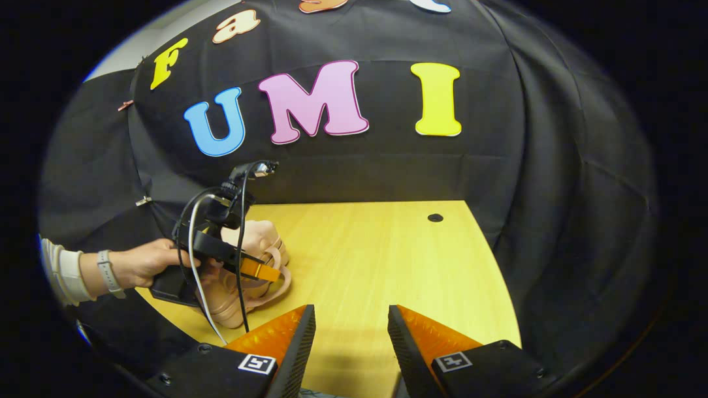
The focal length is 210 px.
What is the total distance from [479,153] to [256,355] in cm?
84.2

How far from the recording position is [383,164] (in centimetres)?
75.0

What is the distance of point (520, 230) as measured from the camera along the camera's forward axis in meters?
0.68

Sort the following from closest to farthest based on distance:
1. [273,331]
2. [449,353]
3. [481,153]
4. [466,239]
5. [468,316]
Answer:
[449,353] → [273,331] → [468,316] → [466,239] → [481,153]

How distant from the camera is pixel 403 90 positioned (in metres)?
0.60

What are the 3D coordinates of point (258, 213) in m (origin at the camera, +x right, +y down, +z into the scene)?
(-0.436, 0.067, 0.890)

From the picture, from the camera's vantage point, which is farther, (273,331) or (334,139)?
(334,139)

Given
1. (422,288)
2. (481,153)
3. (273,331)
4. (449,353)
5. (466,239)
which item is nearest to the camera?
(449,353)

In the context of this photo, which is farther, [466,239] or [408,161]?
[408,161]

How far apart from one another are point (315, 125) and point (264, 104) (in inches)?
8.79

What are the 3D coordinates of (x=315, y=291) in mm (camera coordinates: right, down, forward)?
(-89, 248, 443)

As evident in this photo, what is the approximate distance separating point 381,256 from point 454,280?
8.41 inches

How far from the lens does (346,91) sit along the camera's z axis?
617 mm

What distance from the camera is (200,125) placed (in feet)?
2.19

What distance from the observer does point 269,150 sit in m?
0.76

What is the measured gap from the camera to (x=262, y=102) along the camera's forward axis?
652mm

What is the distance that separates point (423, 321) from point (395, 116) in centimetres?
68.3

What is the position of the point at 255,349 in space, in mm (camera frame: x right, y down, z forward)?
(-50, 86, 71)

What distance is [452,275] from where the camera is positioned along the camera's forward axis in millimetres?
438

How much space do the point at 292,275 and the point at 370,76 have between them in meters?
0.73

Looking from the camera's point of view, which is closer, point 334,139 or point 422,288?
point 422,288

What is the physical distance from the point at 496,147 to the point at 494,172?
0.12 metres

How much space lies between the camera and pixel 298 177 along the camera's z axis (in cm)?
83.0
